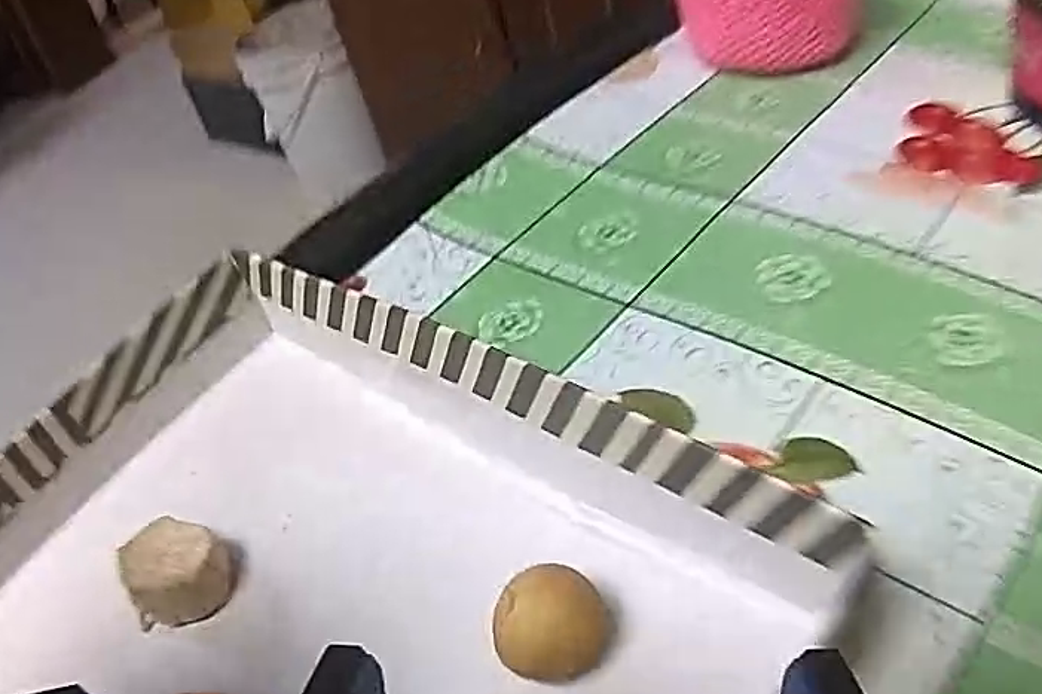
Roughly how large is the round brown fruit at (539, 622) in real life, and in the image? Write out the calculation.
Physical size ≈ 2.5 cm
Edges: (492, 622), (611, 622)
Size in the image = 611 − 492 = 119 px
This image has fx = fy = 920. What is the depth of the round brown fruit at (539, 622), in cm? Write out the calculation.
Distance from the camera = focal length × physical size ÷ size in the image = 920 × 2.5 ÷ 119 = 19.3 cm
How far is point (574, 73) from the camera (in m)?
0.380
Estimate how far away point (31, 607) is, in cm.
23.9
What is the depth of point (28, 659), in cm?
22.7
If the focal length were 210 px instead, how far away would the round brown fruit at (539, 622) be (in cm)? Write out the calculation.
Distance from the camera = focal length × physical size ÷ size in the image = 210 × 2.5 ÷ 119 = 4.4 cm
